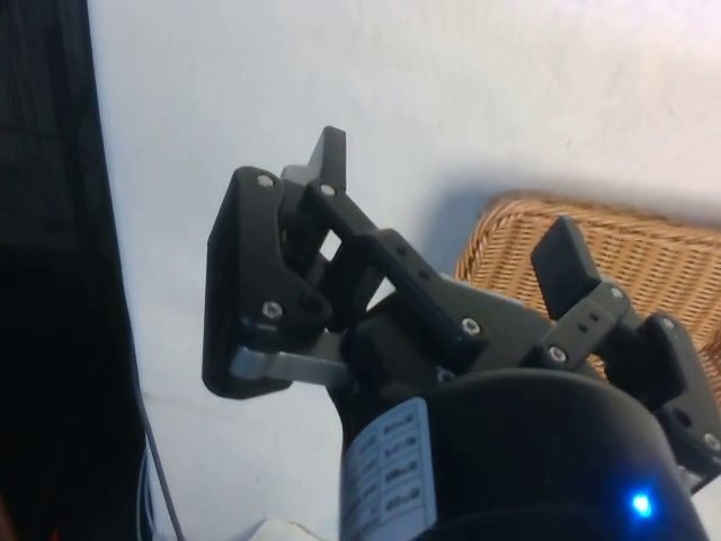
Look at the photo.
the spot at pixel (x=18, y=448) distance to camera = 1.23 metres.
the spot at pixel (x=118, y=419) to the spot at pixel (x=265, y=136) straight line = 0.96 metres.
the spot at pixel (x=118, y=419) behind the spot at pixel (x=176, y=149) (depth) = 0.80 metres.
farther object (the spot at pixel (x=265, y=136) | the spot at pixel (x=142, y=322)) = The spot at pixel (x=142, y=322).
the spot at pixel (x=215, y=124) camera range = 0.49 metres.
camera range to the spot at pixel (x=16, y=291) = 1.52 metres.
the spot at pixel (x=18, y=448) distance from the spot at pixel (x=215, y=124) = 0.98 metres.
